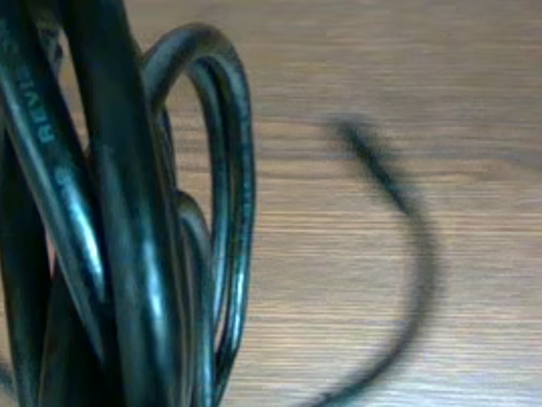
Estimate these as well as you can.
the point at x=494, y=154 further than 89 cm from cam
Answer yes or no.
No.
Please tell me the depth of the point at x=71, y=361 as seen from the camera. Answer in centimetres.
6.2 cm.
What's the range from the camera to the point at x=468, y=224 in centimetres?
35.6 cm.
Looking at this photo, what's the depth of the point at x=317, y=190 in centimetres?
34.5 cm.
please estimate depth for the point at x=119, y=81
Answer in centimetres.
6.1 cm.
